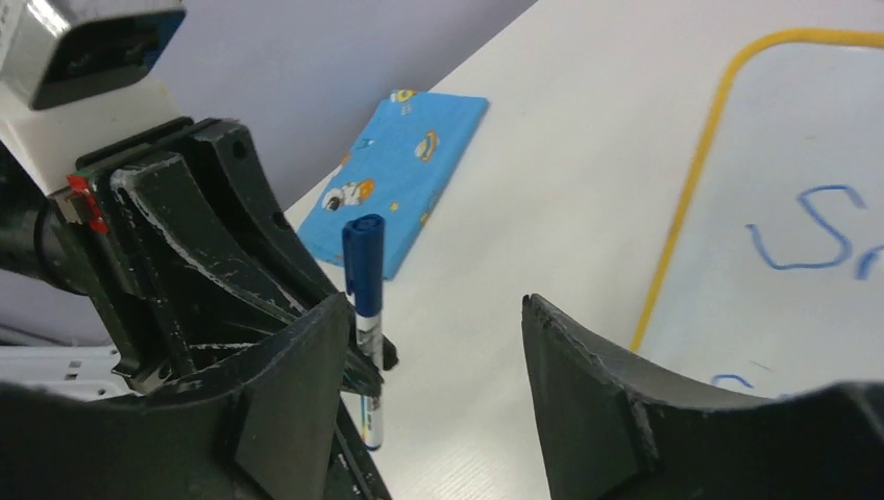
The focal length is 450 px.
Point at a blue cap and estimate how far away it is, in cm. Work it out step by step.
Pixel: (363, 229)
Opposite edges: (344, 264), (382, 266)
Size in pixels = sqrt((382 - 344)^2 + (266 - 264)^2) = 38 px
Real size: about 1.3 cm
Depth = focal length * real size / size in pixels = 450 * 1.3 / 38 = 15.4 cm
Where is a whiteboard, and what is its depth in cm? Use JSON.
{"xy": [762, 322], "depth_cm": 24.7}
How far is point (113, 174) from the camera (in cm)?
14.1
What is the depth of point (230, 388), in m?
0.072
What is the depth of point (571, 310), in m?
0.431
